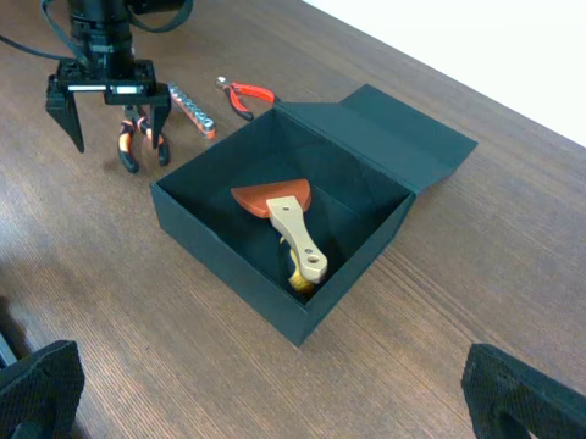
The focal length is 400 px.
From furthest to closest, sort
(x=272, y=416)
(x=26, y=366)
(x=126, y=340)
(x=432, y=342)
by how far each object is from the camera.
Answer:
(x=432, y=342) → (x=126, y=340) → (x=272, y=416) → (x=26, y=366)

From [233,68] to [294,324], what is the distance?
0.473 m

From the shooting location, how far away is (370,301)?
421mm

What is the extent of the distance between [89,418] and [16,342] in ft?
0.347

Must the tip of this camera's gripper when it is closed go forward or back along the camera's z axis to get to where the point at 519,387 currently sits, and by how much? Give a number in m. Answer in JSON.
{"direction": "back", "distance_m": 0.018}

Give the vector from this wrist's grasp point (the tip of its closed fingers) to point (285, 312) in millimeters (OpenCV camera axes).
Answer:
(-2, 46, 248)

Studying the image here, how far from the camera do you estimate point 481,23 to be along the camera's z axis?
2.092 feet

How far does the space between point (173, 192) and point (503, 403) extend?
0.381 metres

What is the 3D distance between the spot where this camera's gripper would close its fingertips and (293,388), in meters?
0.290

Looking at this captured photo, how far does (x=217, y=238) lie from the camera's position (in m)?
0.343

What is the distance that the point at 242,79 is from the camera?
0.639 meters

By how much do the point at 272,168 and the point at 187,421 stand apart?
1.008ft

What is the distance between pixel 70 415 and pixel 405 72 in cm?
73.0

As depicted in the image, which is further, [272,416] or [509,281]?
[509,281]

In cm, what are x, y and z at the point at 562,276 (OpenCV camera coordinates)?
(31.0, 6.6, 47.0)

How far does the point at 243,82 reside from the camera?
63.7cm

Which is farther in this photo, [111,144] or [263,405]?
[111,144]

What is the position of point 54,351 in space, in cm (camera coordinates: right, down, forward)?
(-5.1, 2.8, 8.1)

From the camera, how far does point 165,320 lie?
382 mm

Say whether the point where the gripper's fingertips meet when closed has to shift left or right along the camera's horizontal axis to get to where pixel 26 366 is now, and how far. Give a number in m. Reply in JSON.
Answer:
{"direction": "left", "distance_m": 0.046}

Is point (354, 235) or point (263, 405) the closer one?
point (263, 405)

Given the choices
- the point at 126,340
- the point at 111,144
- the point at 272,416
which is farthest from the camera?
the point at 111,144

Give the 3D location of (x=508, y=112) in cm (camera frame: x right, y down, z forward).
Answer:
(35.0, -17.4, 65.9)

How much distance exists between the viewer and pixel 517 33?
61.3cm

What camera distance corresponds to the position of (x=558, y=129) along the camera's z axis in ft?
2.113

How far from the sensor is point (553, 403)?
6.8cm

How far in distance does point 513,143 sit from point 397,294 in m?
0.348
